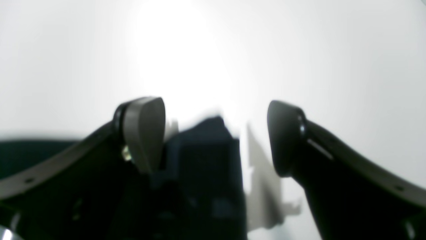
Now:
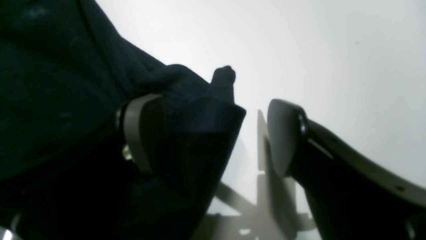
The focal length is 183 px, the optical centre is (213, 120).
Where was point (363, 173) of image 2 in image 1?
on the gripper
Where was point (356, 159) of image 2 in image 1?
on the gripper
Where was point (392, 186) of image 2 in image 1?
on the gripper
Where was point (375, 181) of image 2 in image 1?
on the gripper
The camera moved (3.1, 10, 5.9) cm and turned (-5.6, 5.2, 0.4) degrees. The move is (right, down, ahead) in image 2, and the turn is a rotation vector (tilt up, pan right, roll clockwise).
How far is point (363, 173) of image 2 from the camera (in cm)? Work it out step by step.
Same point in image 1: it moves with the camera, so can't triangulate
Depth by eye ~ 5.4 cm
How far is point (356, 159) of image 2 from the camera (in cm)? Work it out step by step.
Same point in image 1: it moves with the camera, so can't triangulate
Depth by eye ~ 6.0 cm
